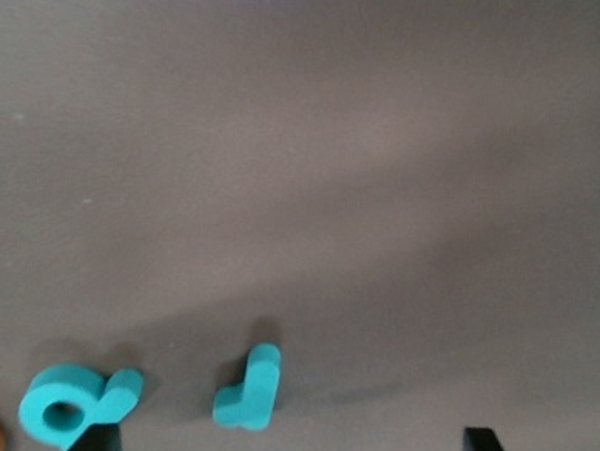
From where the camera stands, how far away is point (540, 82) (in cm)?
13.4

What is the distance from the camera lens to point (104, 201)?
0.149 meters

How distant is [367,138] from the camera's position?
0.141m

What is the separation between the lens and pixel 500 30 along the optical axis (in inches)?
5.09

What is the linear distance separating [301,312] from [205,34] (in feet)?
0.248

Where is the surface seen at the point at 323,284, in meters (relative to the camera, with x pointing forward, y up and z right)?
(0.159, -0.016, 0.006)

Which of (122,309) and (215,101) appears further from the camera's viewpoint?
(122,309)

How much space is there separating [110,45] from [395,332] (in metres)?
0.103

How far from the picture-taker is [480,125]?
0.139 meters

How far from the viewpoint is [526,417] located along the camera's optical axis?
0.592 ft

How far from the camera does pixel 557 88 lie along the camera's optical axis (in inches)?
5.30

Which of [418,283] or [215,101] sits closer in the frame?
[215,101]

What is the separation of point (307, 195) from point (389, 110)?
0.029 metres

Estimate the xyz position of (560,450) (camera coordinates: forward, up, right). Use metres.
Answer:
(0.187, -0.072, 0.084)

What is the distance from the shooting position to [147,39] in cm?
13.1

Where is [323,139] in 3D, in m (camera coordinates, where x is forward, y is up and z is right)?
(0.141, 0.020, 0.006)

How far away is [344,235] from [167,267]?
0.047 metres

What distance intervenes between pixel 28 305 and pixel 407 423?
0.114 metres

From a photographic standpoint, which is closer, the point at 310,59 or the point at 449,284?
the point at 310,59

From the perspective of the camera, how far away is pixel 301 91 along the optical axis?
136 mm

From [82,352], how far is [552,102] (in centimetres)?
13.9
